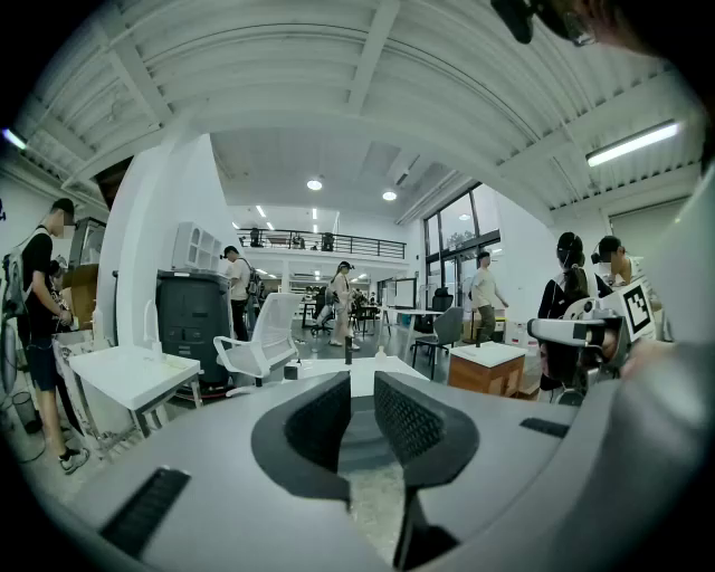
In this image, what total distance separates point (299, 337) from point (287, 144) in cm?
498.9

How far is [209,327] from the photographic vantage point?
3.478 ft

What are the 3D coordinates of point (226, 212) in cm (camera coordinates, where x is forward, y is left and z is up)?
(291.6, 291.7, 167.8)

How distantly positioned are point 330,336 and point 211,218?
343.3cm

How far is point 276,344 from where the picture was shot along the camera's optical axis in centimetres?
113.6

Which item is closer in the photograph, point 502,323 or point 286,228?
point 502,323

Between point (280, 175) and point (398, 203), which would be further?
point (398, 203)

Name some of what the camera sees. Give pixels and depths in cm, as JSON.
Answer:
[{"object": "dark bottle", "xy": [348, 349], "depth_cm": 100.4}]

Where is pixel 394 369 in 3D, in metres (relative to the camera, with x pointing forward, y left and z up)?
(0.936, -0.200, -0.467)

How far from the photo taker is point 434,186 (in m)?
4.62

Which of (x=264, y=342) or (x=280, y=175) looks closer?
(x=264, y=342)

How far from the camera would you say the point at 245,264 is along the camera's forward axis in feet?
7.32

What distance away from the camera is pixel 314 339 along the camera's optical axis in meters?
3.51

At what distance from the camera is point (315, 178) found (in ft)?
16.44

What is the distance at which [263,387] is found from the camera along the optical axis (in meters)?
1.18

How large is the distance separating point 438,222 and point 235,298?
6581 mm

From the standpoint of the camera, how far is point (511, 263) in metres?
3.06

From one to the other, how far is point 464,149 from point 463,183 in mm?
3277
